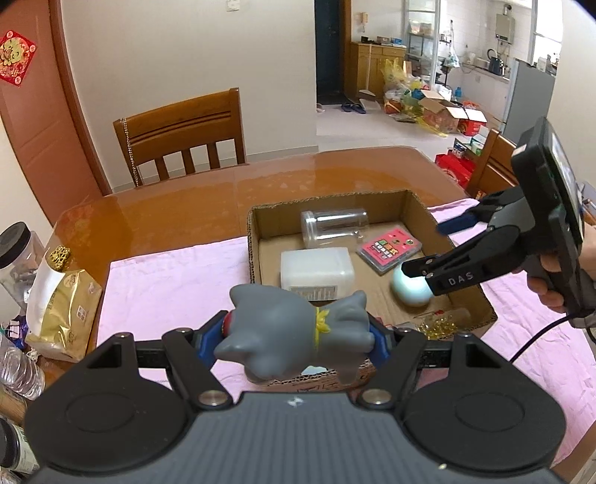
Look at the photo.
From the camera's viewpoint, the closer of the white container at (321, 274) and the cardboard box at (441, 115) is the white container.
